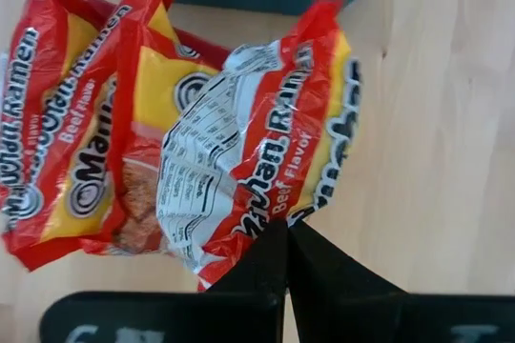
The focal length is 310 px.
| the packet located at (x=257, y=141) longest dimension | 0.088 m |
| the packet located at (x=257, y=141) distance to camera | 0.101 m |
| the packet located at (x=257, y=141) real width | 0.060 m |
